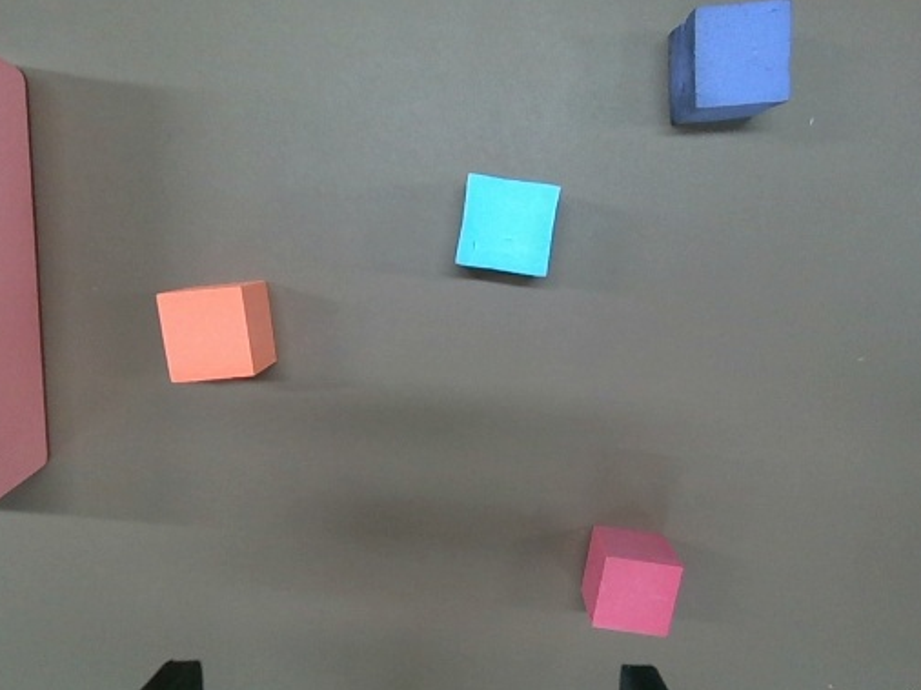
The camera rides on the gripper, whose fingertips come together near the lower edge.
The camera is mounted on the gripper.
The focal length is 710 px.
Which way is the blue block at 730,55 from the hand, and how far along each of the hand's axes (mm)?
178 millimetres to the right / 259 millimetres up / 293 millimetres forward
